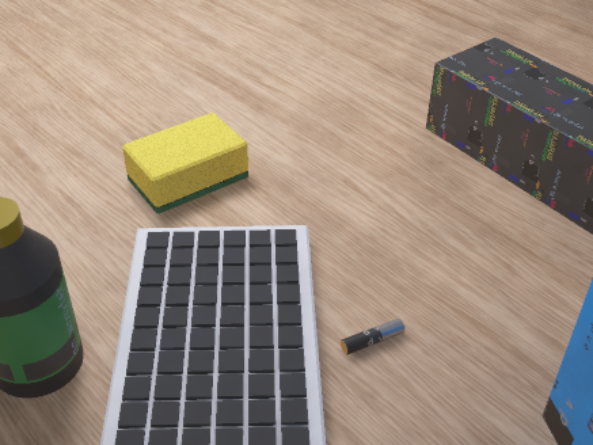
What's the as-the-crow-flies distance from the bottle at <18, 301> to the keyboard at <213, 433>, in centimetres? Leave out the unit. 13.4
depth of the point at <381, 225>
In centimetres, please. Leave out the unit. 60.7
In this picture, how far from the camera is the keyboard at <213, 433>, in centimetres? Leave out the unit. 44.8
